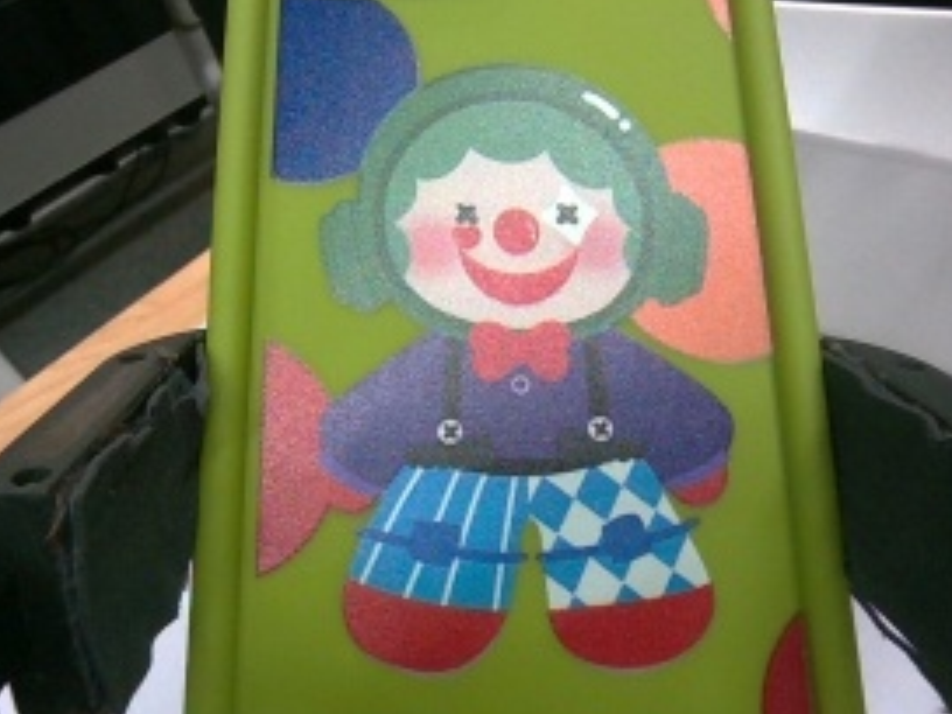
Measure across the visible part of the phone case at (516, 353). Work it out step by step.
Physical size ≈ 6.9 cm
Endpoints: (211, 353), (817, 353)
Size in pixels = 817 − 211 = 606 px
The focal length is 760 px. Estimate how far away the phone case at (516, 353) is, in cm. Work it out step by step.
Distance from the camera = focal length × physical size ÷ size in pixels = 760 × 6.9 ÷ 606 = 8.7 cm
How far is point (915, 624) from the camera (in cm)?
7.0
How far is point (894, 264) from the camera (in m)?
0.26
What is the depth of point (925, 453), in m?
0.07
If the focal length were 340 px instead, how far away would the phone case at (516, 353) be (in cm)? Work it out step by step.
Distance from the camera = focal length × physical size ÷ size in pixels = 340 × 6.9 ÷ 606 = 3.9 cm
